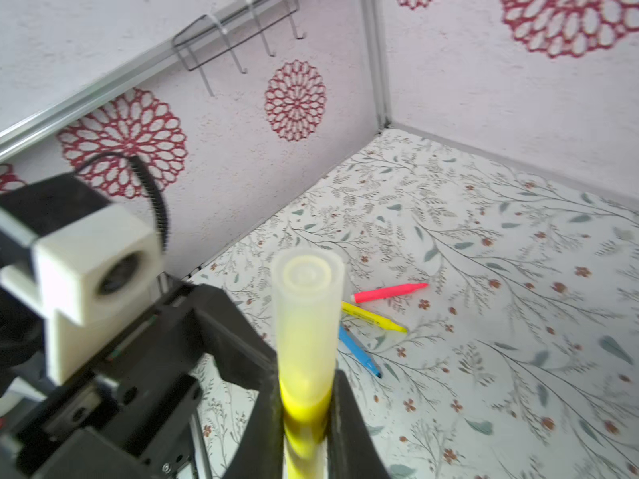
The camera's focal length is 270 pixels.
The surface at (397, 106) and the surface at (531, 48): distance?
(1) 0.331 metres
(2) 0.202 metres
1
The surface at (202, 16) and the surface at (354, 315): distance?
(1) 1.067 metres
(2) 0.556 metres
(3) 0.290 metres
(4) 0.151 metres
2
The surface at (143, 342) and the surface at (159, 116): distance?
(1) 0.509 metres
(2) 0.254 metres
1
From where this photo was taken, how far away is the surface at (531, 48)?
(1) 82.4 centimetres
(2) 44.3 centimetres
2
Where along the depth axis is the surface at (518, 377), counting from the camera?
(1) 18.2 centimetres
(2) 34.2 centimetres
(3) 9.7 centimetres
2
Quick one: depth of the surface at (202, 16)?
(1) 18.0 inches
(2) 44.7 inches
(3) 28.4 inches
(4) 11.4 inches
1
